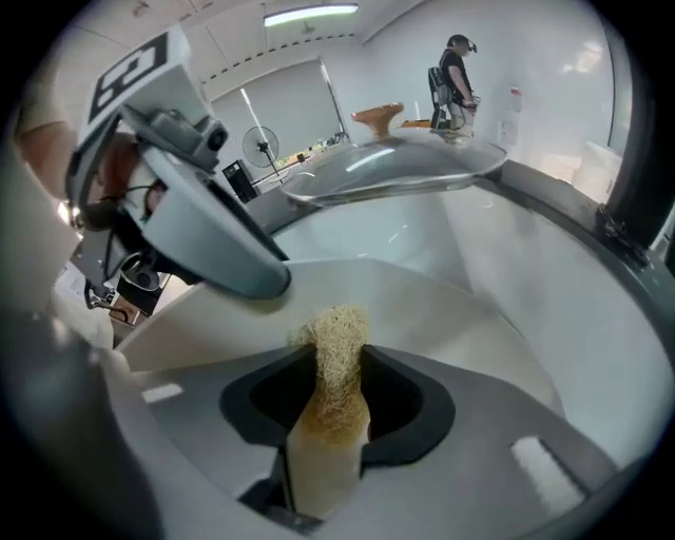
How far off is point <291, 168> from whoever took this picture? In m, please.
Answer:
I'd estimate 3.11 metres.
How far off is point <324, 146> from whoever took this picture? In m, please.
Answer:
I'd estimate 2.95 metres.
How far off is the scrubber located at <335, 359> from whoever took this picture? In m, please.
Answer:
I'd estimate 0.10 metres.
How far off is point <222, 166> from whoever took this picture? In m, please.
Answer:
I'd estimate 2.44 metres.
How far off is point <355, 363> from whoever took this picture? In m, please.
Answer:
I'd estimate 0.10 metres.
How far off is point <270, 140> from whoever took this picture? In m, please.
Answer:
I'd estimate 2.51 metres.
